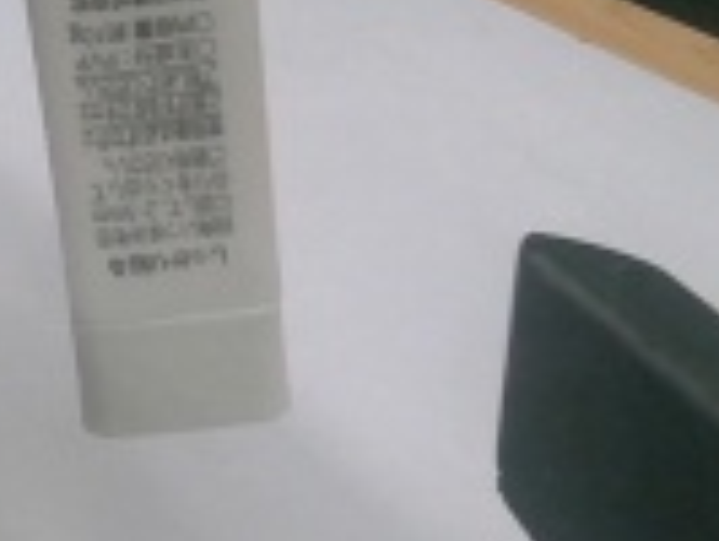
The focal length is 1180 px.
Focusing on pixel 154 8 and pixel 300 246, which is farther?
pixel 300 246

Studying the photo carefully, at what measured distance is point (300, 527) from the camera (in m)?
0.239

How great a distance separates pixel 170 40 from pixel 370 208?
247 millimetres

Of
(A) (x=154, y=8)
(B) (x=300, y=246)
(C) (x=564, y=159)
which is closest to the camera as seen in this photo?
(A) (x=154, y=8)

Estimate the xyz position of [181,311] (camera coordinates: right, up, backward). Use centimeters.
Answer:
(-1.6, -0.4, -10.7)

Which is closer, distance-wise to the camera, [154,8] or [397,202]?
[154,8]

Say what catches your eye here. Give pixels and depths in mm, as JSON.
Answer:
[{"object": "white tube", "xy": [154, 116], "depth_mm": 100}]

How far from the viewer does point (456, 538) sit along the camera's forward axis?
24.5 cm

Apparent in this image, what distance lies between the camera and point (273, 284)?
0.108 meters

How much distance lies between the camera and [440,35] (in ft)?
1.497

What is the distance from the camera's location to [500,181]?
0.371 meters

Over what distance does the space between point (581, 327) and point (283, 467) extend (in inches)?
6.52

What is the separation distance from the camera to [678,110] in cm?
43.1

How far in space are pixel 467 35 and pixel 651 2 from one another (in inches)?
44.47

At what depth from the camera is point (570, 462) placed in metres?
0.095

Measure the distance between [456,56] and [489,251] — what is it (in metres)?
0.128

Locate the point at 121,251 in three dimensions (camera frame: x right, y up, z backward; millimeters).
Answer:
(-21, 2, -104)

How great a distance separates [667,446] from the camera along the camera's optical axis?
0.271 feet
